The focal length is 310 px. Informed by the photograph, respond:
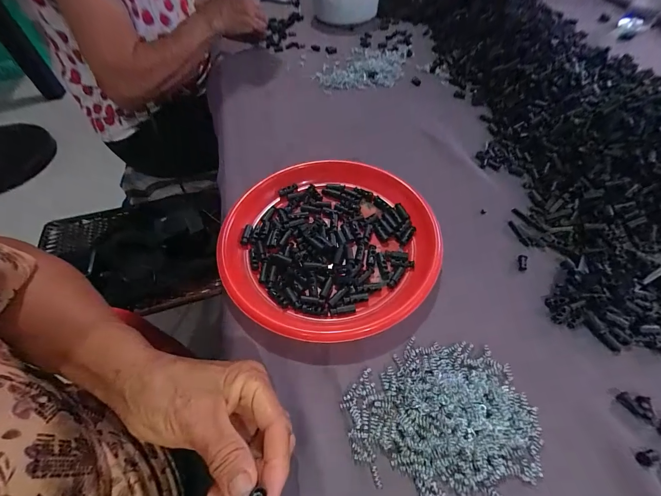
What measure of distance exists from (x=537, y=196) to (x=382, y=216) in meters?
0.195

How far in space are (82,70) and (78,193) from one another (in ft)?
4.587

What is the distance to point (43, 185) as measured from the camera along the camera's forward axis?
157.2cm

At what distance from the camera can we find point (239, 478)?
177mm

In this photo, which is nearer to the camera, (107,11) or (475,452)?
(475,452)

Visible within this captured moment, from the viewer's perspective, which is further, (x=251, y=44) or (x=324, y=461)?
(x=251, y=44)

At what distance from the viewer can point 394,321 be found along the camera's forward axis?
273 mm

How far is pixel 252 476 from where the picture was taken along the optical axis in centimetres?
18.1

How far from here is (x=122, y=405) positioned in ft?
0.675

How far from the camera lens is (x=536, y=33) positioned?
514 millimetres

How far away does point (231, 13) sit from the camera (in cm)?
53.2

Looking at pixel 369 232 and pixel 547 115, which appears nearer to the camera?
pixel 369 232

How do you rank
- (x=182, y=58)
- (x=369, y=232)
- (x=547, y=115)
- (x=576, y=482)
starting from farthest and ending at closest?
(x=182, y=58) > (x=547, y=115) > (x=369, y=232) > (x=576, y=482)

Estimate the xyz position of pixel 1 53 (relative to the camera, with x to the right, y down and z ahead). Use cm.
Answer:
(-133.3, -79.0, 124.6)

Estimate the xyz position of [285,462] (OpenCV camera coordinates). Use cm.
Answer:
(-2.7, 12.9, 18.5)

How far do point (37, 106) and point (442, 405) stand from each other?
1.958 m

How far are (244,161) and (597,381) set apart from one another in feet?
2.227

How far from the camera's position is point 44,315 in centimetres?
24.3

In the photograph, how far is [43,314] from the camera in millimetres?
243

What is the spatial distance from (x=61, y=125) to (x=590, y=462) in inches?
79.45

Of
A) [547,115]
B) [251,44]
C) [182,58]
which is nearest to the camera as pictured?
[547,115]

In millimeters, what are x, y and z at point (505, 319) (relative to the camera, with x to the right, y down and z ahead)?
(170, 69, 297)

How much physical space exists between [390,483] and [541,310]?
0.672ft
